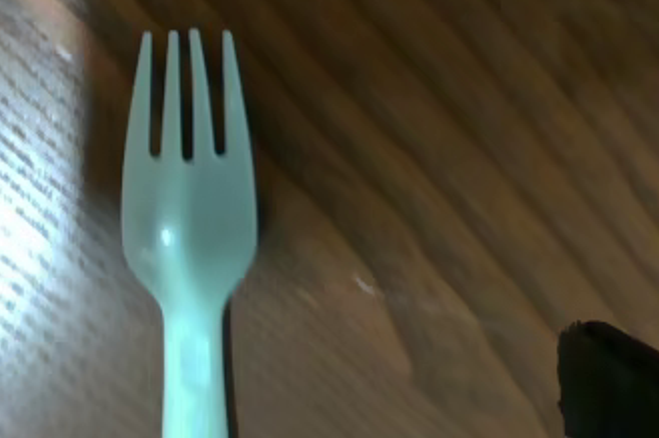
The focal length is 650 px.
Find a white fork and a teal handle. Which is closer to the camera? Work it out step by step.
White fork: pixel (189, 199), depth ≈ 12.2 cm
Teal handle: pixel (197, 437), depth ≈ 14.4 cm
Compare the depths: 12.2 < 14.4
Answer: white fork
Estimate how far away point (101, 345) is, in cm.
14.2
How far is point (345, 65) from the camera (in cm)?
13.0
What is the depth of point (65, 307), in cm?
13.9
